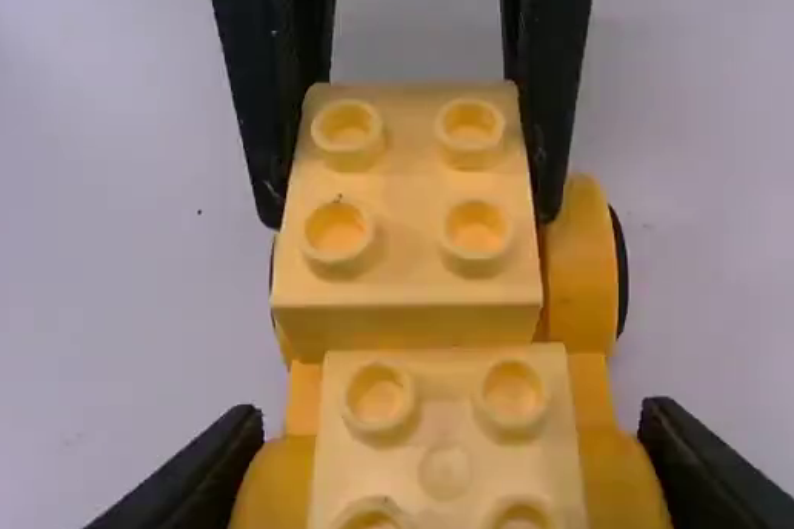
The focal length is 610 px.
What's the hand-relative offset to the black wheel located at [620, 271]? 1.1 in to the right, then 0.7 in up, then 0.8 in forward.
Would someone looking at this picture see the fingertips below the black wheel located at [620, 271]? Yes.
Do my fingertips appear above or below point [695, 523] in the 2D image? Above.
